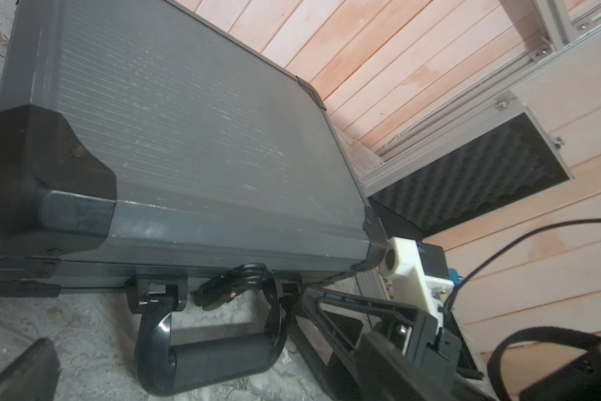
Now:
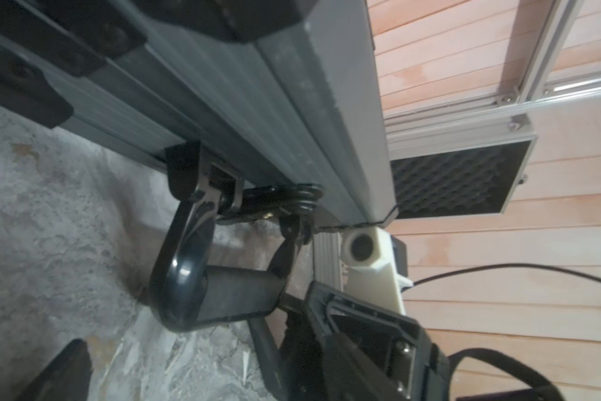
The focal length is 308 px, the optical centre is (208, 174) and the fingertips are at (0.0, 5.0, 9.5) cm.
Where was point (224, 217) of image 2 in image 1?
[203, 303]
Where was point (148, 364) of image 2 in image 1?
out of view
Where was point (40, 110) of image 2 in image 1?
[46, 292]
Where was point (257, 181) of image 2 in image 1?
[207, 275]
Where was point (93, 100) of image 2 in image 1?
[66, 280]
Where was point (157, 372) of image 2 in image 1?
out of view
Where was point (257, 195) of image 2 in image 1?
[216, 283]
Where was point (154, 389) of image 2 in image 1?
out of view
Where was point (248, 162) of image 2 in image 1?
[184, 269]
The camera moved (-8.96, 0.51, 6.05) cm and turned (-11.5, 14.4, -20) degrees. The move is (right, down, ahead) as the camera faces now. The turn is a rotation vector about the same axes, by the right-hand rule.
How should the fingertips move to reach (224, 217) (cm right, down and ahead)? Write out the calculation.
Same point in image 1: (203, 303)
Lens distortion: small
Without the rotation = (203, 303) rotated by (11.5, -14.4, 20) degrees = (94, 218)
Parallax in x = 94 - 224 = -130 px
Pixels from centre = 94 - 208 = -114 px
Depth = (focal length * move right - pixels from centre * move ahead) / parallax = (308 * (-8.96) - (-114) * 6.05) / (-130) = (-2759.68 - (-689.7)) / (-130) = -2069.98 / (-130) = 15.9 cm
Right of the camera = (x - centre x) * depth / focal length = (224 - 208) * 15.9 / 308 = 0.8 cm
Down from the camera = (y - centre y) * depth / focal length = (217 - 174) * 15.9 / 308 = 2.2 cm
From the fingertips = (right, down, depth) - fingertips = (0.8, 2.2, 15.9) - (0.0, 5.0, 9.5) = (0.8, -2.8, 6.4) cm
Is that point where the fingertips would close? no
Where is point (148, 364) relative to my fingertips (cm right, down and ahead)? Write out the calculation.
Same point in image 1: out of view, so can't triangulate
Depth by eye: about 13.2 cm
Right of the camera: about -2.5 cm
Down from the camera: about 7.6 cm
From the fingertips = (right, down, depth) - fingertips = (-2.5, 7.6, 13.2) - (0.0, 5.0, 9.5) = (-2.5, 2.6, 3.7) cm
Is that point where the fingertips would close? no
